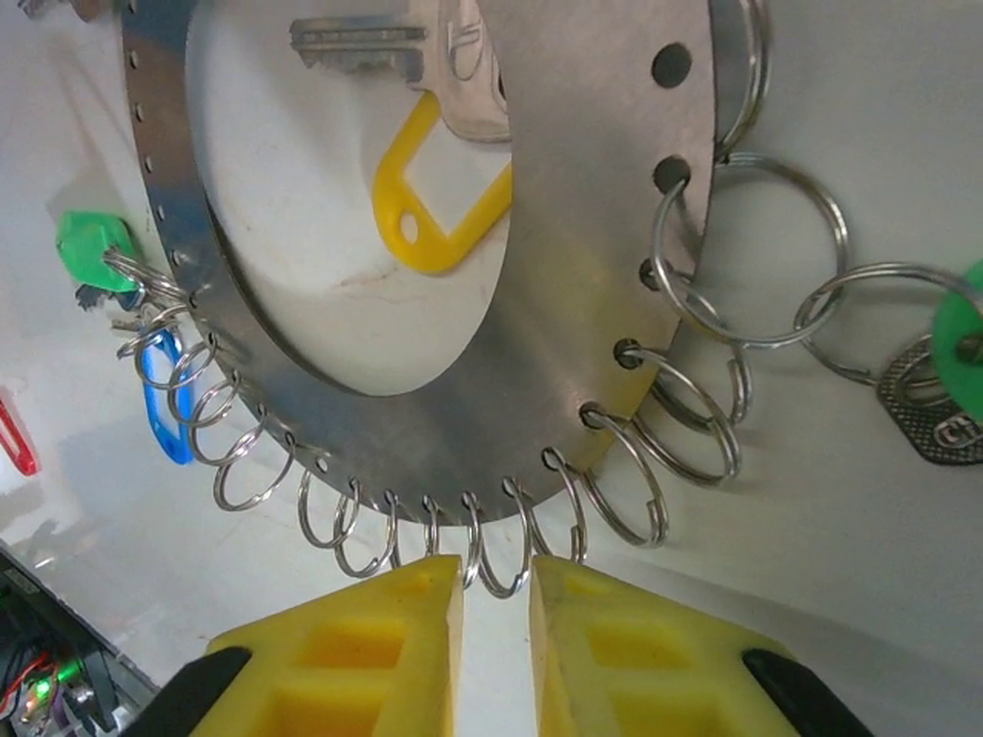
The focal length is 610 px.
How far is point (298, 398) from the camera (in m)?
0.135
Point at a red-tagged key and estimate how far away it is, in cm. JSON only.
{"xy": [22, 459], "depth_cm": 30.2}
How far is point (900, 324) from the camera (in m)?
0.066
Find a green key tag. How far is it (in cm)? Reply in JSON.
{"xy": [86, 234], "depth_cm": 17.0}
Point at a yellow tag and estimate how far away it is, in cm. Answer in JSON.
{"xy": [435, 252], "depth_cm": 10.1}
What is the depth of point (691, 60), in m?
0.064
